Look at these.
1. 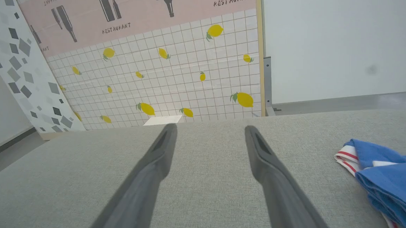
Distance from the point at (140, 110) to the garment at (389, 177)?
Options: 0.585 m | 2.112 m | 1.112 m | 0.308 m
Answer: 1.112 m
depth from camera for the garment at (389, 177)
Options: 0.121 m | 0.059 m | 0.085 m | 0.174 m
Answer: 0.174 m
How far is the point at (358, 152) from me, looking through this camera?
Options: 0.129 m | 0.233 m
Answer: 0.233 m
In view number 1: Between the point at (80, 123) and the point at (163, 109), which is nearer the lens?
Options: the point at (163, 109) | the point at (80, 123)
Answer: the point at (163, 109)
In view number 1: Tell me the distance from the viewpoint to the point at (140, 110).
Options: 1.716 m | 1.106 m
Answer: 1.106 m
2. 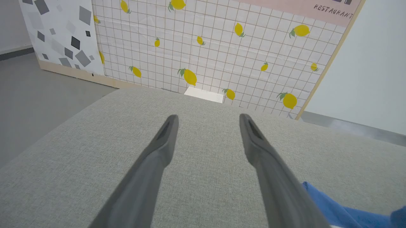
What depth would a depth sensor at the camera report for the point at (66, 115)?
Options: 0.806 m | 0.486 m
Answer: 0.806 m
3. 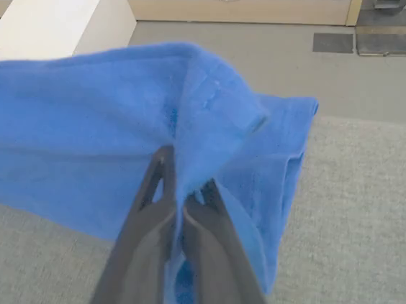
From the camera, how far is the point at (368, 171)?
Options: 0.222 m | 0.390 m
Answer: 0.222 m
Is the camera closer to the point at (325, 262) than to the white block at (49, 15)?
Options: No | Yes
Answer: Yes
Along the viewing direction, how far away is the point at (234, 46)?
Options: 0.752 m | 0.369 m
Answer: 0.752 m
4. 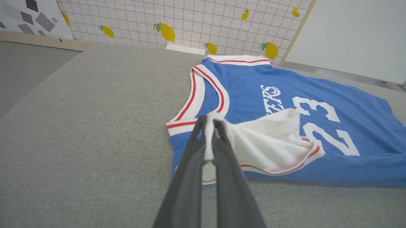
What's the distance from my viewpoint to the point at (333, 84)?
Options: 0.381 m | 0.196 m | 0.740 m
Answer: 0.381 m
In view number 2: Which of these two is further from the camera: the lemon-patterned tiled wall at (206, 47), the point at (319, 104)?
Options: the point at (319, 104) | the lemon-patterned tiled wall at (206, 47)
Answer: the point at (319, 104)
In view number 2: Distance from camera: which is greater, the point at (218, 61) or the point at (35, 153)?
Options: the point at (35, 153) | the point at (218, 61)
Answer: the point at (218, 61)
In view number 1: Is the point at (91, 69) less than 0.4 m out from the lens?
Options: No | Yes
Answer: No
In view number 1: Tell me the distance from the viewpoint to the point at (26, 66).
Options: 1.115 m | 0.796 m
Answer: 1.115 m
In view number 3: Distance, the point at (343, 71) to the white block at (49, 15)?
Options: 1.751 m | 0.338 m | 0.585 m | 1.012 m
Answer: 0.585 m
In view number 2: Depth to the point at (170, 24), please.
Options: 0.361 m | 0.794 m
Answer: 0.794 m
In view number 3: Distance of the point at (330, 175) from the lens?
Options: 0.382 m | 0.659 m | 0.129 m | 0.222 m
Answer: 0.222 m
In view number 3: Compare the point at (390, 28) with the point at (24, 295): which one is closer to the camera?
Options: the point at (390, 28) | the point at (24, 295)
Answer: the point at (24, 295)
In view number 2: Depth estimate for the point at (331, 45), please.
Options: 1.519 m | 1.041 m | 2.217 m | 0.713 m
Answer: 0.713 m
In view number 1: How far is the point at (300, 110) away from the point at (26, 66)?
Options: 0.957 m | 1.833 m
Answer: 1.833 m
